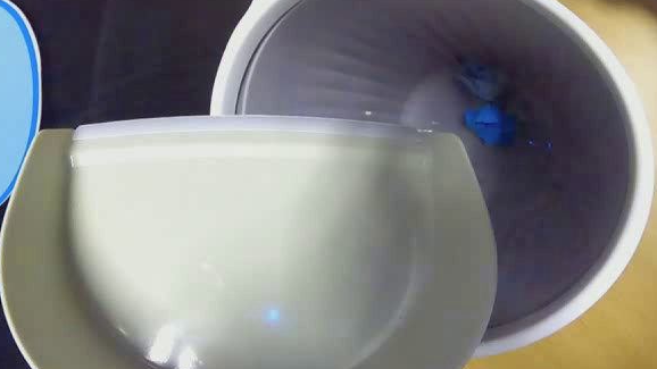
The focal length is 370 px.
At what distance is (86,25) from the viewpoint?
0.964ft

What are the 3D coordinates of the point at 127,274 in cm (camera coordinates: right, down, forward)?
(-8.5, 4.0, 13.2)

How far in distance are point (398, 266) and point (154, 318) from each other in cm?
11.1

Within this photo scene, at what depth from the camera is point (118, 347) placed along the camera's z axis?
0.117 meters

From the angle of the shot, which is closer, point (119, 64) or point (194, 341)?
point (194, 341)

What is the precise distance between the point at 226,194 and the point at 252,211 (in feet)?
0.046

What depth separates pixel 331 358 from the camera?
0.448 ft

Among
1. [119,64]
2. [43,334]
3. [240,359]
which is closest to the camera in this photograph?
[43,334]

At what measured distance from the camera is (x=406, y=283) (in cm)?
15.7

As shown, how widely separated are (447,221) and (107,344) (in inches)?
6.41

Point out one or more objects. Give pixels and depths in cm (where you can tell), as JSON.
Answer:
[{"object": "garbage bin", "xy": [607, 240]}, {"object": "dustpan", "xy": [243, 262], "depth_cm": 14.5}]

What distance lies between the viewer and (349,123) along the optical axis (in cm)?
17.2

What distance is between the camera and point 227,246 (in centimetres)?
14.6

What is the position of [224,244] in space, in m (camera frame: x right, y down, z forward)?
(-0.043, 0.028, 0.146)

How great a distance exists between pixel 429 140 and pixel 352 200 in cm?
5.6

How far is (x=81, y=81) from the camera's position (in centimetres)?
32.0

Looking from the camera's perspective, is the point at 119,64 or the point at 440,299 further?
the point at 119,64

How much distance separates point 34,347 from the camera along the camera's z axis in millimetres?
84
